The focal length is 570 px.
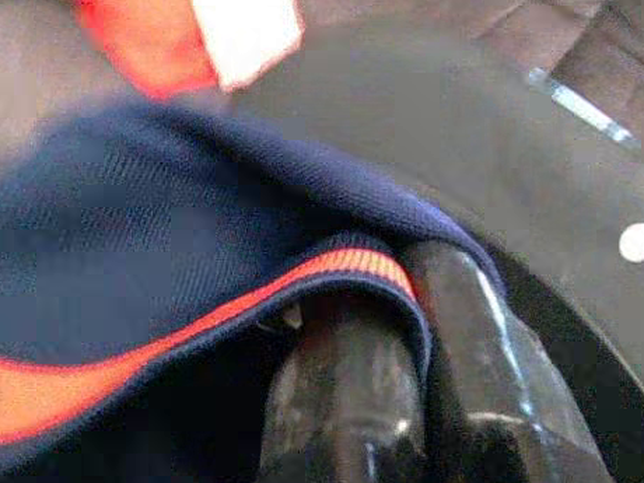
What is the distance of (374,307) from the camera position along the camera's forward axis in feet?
0.215

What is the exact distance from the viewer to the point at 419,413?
59 millimetres

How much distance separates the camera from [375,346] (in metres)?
0.061

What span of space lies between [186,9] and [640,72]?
2.330ft

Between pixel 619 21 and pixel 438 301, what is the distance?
3.428 feet

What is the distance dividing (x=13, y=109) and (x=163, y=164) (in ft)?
2.313

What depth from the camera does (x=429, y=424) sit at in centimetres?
6.1

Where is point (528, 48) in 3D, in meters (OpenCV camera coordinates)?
(0.336, -0.313, 0.941)

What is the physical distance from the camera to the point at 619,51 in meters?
0.935

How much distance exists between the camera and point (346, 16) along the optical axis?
948 millimetres

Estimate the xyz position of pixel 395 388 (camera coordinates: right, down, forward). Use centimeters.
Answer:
(0.8, 1.5, 5.8)

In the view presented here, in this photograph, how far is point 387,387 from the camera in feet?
0.190

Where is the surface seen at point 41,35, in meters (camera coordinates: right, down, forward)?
(-0.346, -0.253, 0.694)

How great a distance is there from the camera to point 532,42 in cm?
94.0

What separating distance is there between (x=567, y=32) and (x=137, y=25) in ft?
2.204

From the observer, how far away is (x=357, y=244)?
0.076 metres
